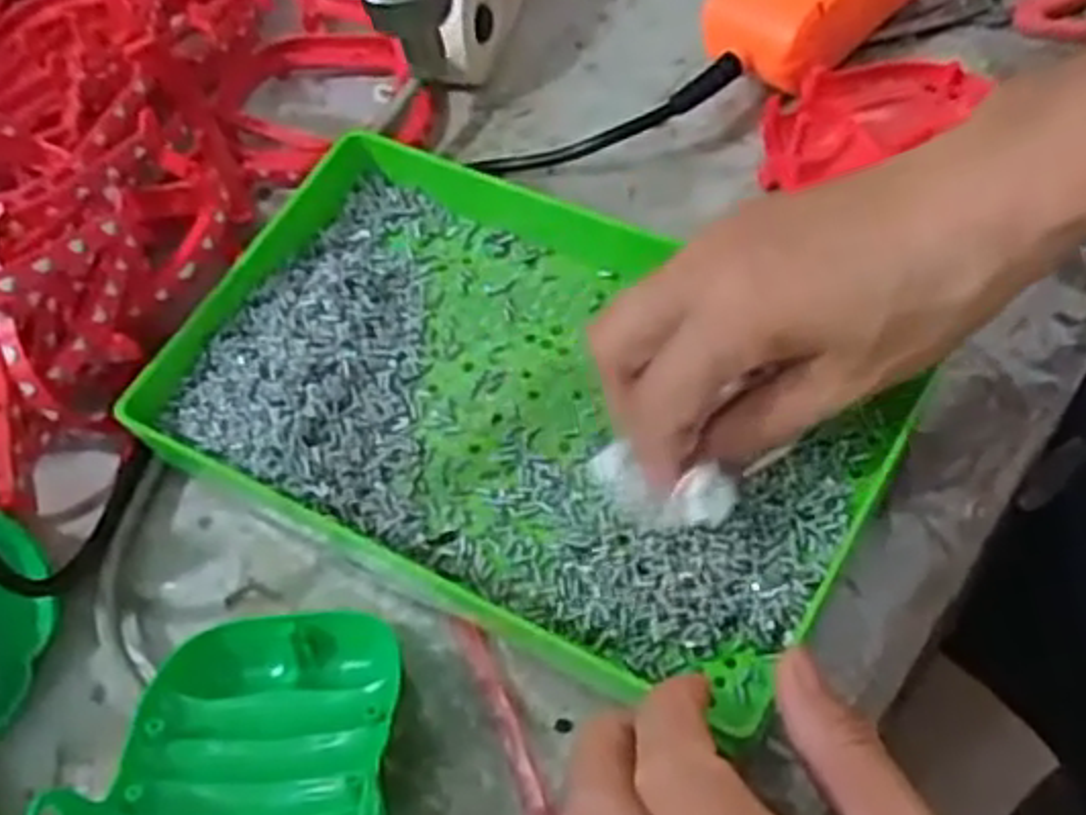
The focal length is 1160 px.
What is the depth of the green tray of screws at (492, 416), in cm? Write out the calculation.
Edge pixels: (234, 265), (836, 583)
True size: about 23.5 cm
Apparent size = sqrt((836 - 234)^2 + (583 - 265)^2) = 681 px
Depth = focal length * true size / apparent size = 1160 * 23.5 / 681 = 40.0 cm
